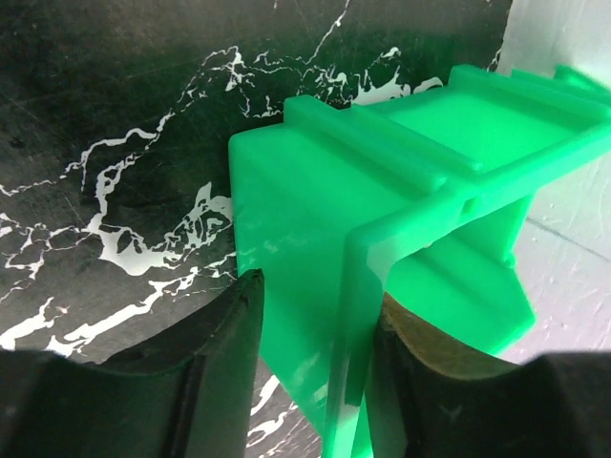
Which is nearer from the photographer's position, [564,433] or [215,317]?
[564,433]

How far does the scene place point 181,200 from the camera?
0.469 feet

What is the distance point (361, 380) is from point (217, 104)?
0.312ft

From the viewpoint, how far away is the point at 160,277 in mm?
154

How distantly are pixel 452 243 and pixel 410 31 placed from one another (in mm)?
121

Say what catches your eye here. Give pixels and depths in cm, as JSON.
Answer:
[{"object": "green bin", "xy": [317, 219], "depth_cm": 10.5}]

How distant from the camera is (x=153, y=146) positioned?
0.127m

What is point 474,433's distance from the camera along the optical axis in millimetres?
47

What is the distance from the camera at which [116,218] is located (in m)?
0.132

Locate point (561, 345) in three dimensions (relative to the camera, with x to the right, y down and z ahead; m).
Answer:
(0.179, 0.082, 0.281)

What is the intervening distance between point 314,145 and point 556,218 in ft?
0.603

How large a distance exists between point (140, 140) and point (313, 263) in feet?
0.208

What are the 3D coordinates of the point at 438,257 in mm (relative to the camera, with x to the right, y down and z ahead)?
(75, 16, 232)

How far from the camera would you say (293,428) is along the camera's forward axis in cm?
29.5

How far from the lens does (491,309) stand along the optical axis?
0.693 ft

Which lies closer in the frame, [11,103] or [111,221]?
[11,103]

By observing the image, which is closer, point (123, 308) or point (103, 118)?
point (103, 118)

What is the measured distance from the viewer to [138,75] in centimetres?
11.5
